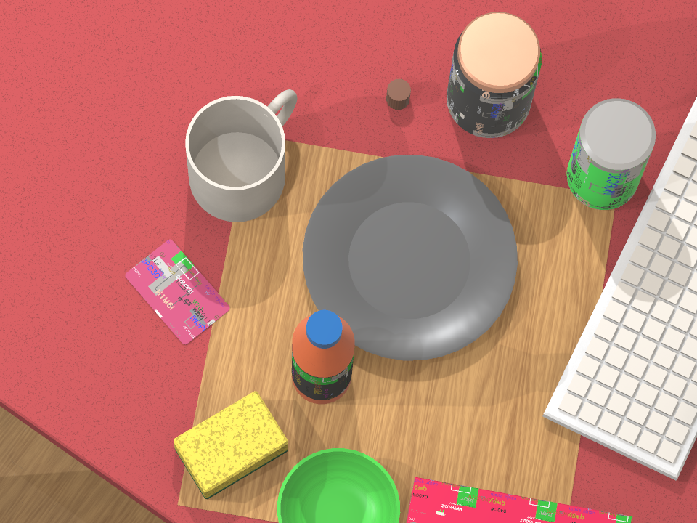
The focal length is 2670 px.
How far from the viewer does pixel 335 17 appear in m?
2.477

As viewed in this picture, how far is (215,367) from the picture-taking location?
2.377 meters

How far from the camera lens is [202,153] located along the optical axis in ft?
7.974

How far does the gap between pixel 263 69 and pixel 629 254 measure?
0.377 meters

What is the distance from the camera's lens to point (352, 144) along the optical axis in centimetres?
244.1

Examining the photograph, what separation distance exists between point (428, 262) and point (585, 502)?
0.842 ft

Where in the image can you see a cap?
(398, 94)

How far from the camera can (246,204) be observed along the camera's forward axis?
237.1 centimetres

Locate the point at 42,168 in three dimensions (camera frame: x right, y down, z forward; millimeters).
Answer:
(-278, -85, 2428)

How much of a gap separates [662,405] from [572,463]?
0.310ft

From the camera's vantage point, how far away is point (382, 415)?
236.8 cm

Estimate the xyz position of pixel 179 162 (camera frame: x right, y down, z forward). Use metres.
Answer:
(-0.154, -0.090, 2.433)

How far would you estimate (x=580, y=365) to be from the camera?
2.368 meters

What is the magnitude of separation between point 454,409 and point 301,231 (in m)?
0.214

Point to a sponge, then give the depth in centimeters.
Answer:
(231, 444), 232.4 centimeters

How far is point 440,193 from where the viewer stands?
7.937 feet
